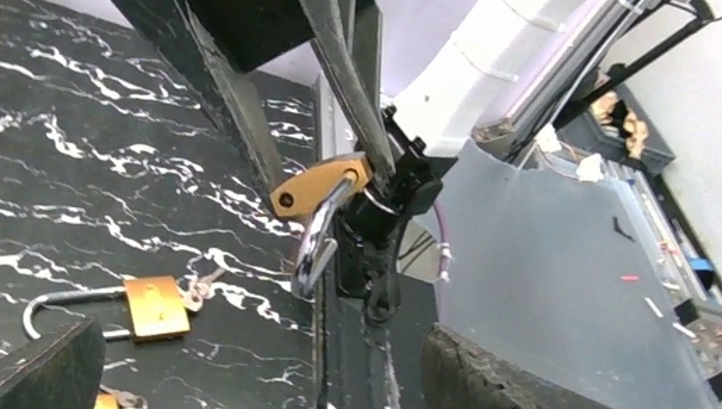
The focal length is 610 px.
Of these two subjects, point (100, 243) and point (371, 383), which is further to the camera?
point (371, 383)

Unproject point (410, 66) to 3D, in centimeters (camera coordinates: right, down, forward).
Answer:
(6.5, -18.9, 88.3)

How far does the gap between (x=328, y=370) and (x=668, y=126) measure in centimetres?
283.0

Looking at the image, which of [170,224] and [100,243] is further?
[170,224]

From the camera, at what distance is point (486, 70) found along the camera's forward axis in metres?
0.522

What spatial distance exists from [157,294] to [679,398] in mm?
607

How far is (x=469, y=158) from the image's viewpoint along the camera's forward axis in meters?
0.891

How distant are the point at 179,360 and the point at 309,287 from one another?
0.491 feet

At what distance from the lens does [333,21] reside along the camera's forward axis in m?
0.183

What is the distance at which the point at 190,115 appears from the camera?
687mm

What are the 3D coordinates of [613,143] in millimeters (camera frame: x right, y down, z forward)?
(1007, -237, 2663)

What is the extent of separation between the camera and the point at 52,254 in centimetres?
48.2

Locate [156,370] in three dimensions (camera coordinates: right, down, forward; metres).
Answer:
(-0.162, 0.131, 0.453)

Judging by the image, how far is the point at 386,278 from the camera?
62.3 cm

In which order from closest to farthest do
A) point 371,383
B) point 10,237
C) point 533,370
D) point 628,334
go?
point 10,237, point 371,383, point 533,370, point 628,334

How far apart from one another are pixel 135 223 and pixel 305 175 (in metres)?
0.407

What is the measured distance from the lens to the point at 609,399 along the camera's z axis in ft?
2.222

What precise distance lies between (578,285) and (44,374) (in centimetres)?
77.0

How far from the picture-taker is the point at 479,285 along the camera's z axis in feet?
2.328

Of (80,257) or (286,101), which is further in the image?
(286,101)

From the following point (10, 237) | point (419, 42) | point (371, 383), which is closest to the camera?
point (10, 237)

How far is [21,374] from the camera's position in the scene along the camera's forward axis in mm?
94

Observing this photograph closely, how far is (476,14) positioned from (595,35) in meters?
0.368
